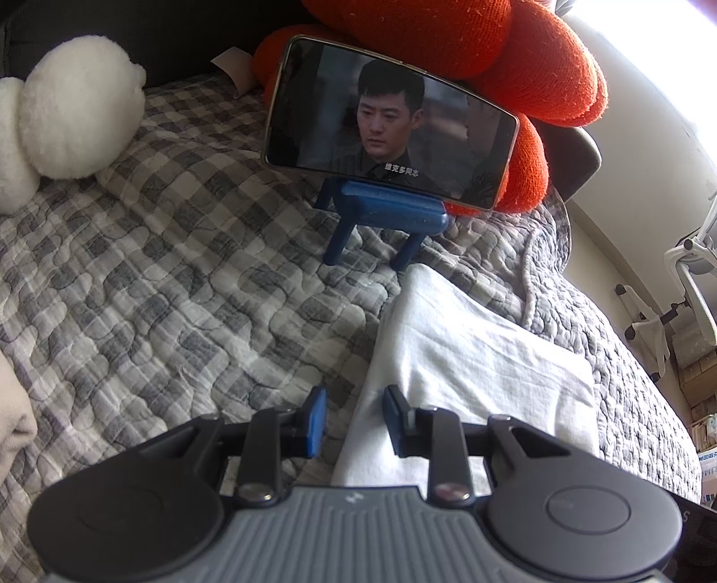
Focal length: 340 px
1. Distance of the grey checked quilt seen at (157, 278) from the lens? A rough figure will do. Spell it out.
One hundred seventy-four millimetres.
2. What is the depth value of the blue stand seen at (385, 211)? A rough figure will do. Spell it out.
One hundred eighty-five millimetres.
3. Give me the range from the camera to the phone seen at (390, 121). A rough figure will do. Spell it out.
One hundred sixty-eight millimetres.
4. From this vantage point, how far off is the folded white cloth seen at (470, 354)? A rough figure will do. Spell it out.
One hundred eighty-seven millimetres.
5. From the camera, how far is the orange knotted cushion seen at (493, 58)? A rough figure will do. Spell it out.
One hundred eighty-six millimetres.
